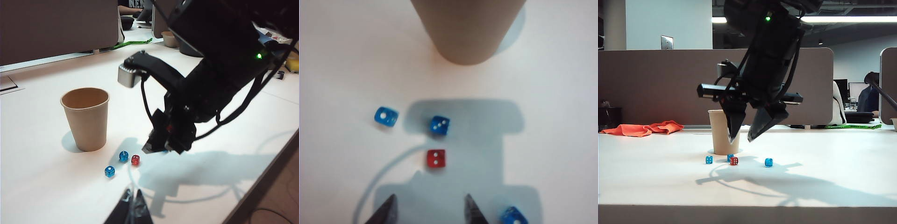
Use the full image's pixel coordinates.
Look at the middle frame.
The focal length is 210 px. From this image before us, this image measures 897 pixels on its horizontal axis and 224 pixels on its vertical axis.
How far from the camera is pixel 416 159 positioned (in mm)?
152

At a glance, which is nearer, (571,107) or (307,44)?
(571,107)

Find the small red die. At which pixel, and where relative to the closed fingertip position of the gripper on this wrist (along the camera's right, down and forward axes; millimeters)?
(436, 158), offset (-1, -6, 45)

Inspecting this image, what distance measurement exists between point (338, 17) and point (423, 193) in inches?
6.12

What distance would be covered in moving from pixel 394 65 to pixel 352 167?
0.268ft

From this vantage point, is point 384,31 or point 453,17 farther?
point 384,31

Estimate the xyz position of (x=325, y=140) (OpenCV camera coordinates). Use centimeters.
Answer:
(-9.2, 2.1, 15.7)

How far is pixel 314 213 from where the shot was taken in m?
0.148

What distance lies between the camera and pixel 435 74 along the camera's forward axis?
16.3 centimetres

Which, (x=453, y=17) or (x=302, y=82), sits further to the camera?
(x=302, y=82)

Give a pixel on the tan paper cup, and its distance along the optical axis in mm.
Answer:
(467, 28), 104 mm

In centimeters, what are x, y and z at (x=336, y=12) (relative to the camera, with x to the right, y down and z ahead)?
(-9.5, -8.2, 17.7)

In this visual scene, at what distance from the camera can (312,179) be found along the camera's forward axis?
153 mm

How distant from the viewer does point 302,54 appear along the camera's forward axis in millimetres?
172

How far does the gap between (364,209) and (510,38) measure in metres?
0.164

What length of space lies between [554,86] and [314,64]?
7.31 inches

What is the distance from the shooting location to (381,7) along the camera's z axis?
0.577ft

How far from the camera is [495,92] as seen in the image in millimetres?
157

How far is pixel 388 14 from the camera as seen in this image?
174 millimetres
